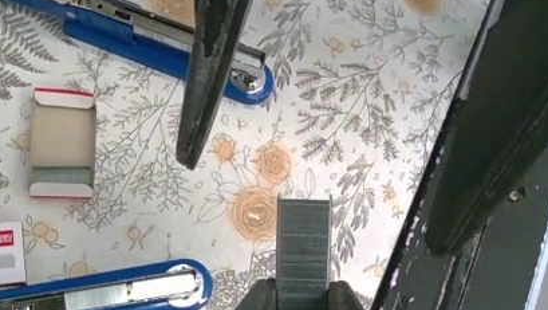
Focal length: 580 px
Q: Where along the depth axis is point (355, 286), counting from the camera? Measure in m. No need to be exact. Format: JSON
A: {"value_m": 0.42}
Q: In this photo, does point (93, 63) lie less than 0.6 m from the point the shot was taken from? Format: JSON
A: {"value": true}
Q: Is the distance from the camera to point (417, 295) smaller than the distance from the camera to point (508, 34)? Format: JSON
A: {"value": false}
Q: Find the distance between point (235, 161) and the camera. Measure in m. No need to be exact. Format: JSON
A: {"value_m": 0.43}
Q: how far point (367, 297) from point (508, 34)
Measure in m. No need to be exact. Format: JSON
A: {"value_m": 0.32}
